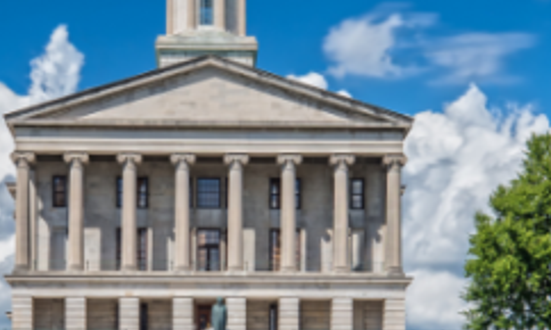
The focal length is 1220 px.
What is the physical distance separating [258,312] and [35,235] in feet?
46.6

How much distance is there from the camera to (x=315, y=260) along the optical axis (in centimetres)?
7649

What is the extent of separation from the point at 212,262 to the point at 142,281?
235 inches

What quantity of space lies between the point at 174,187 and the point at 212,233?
3748 mm

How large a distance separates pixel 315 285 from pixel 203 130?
1142cm

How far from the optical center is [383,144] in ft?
242

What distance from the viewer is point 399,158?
73.6 metres

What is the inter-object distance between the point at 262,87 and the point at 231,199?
7105 millimetres

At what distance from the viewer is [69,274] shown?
2784 inches

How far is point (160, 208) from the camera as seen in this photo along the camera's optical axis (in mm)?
75532

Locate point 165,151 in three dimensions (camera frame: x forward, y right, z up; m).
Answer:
(72.72, -6.62, 0.82)

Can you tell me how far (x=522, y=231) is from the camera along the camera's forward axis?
65.9 m

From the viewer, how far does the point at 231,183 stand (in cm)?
7276

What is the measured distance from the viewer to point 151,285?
71.1 metres

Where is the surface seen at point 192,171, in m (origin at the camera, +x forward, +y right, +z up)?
(75.87, -5.20, -0.43)

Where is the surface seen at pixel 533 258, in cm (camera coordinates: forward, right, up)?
(6573, 1386, -502)

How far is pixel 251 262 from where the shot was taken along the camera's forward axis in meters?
75.4

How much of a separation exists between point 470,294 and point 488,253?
2793mm
